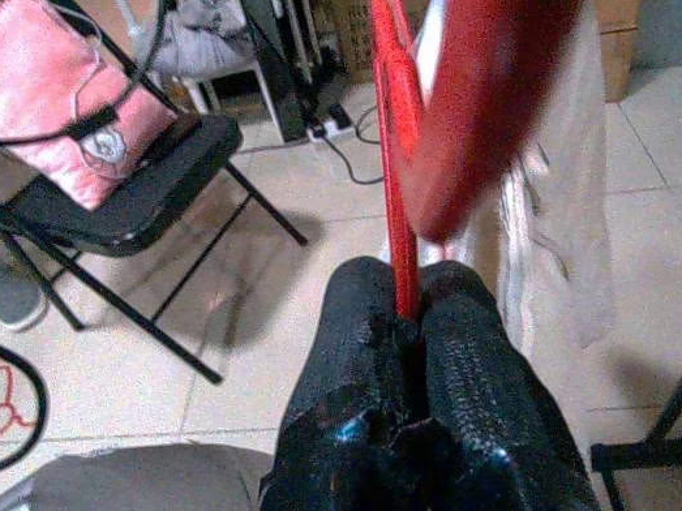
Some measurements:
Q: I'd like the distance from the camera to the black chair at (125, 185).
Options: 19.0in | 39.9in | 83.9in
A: 39.9in
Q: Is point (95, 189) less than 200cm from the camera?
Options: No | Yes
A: Yes
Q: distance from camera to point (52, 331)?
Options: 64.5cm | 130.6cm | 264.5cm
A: 130.6cm
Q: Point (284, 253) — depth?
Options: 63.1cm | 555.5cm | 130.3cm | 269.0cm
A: 130.3cm
